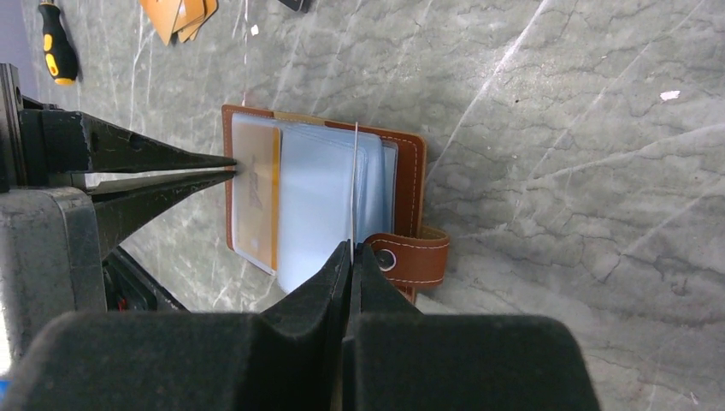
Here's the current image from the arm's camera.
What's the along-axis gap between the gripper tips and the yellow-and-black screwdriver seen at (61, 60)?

Close to 287 millimeters.

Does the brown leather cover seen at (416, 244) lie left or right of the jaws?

Right, judging by the image.

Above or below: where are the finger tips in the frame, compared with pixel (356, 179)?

In the frame, the finger tips are below pixel (356, 179).

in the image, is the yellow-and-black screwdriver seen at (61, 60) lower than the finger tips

No.

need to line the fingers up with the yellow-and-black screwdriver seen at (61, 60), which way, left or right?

The answer is left.

